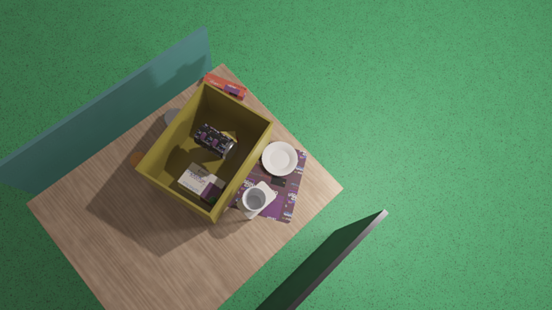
[request] Distance between the box at column 226, row 86 and the plate at column 280, row 158 please
A) 76 centimeters
B) 54 centimeters
C) 27 centimeters
D) 38 centimeters
[reply] D) 38 centimeters
[request] Distance between the spot at column 411, row 184 and the jar at column 215, row 142 please
A) 239 centimeters
B) 136 centimeters
[reply] B) 136 centimeters
[request] Distance between the spot at column 236, row 107 and the spot at column 201, row 117 please
A) 21 centimeters
B) 13 centimeters
C) 5 centimeters
D) 8 centimeters
[reply] A) 21 centimeters
[request] Distance between the spot at column 83, row 294 and the spot at column 108, row 35 please
A) 37 centimeters
B) 76 centimeters
C) 153 centimeters
[reply] C) 153 centimeters
[request] Distance between the spot at column 181, row 183 and the spot at column 200, row 99 please
A) 32 centimeters
B) 64 centimeters
C) 128 centimeters
[reply] A) 32 centimeters
[request] How far away from the viewer does the box at column 226, row 86 sit?
A) 151 centimeters
B) 37 centimeters
C) 75 centimeters
D) 19 centimeters
[reply] A) 151 centimeters
[request] quick q: the plate at column 280, row 158 under 100 centimeters from the cam?
A) Yes
B) No
[reply] B) No
[request] Does the jar at column 215, row 142 lie beyond 200 centimeters of the camera?
A) No
B) Yes
[reply] A) No
